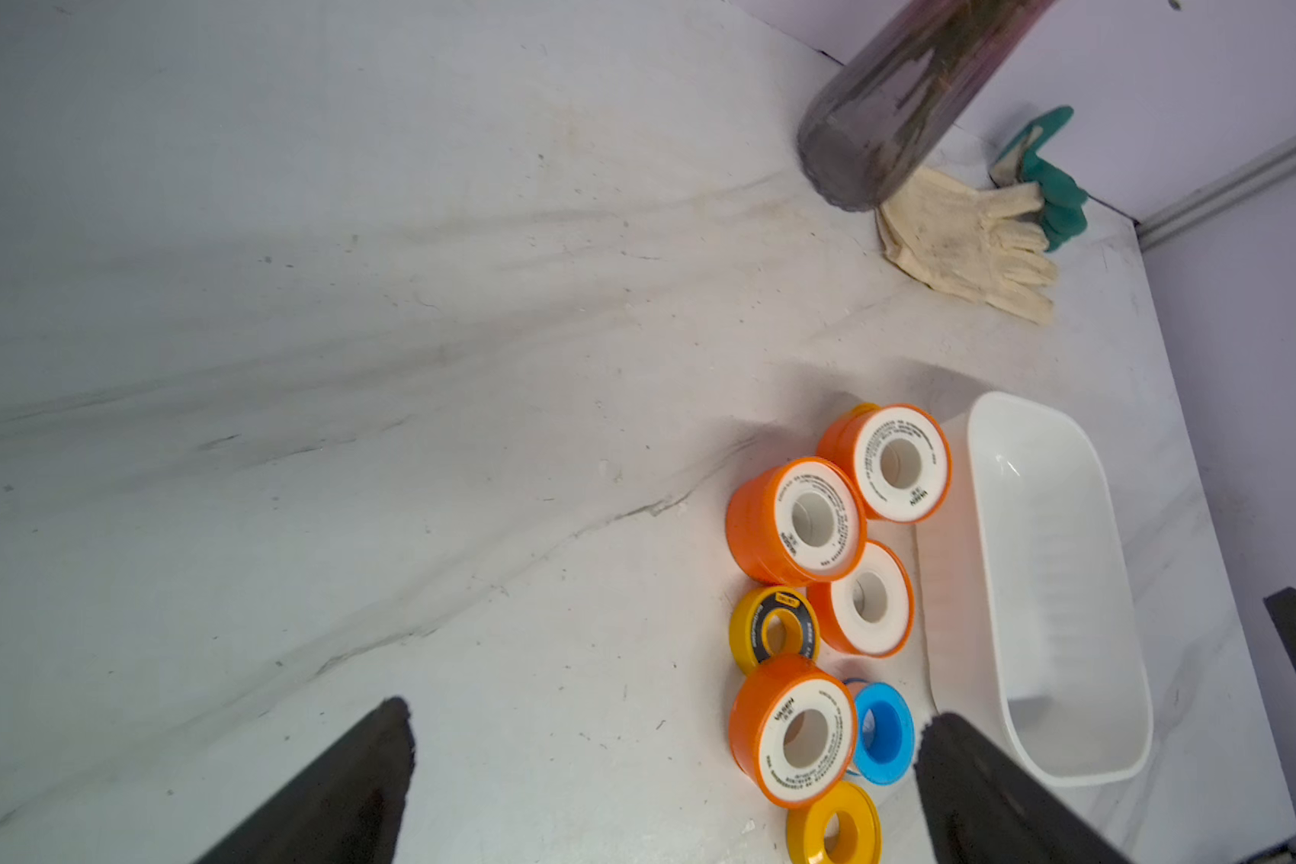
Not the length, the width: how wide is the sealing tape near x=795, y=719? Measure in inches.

2.7 inches or so.

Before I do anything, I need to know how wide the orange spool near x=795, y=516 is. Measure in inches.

I'd put it at 3.4 inches.

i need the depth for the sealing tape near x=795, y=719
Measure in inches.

Close to 12.0 inches.

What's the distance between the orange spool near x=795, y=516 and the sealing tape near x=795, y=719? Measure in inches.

They're about 4.4 inches apart.

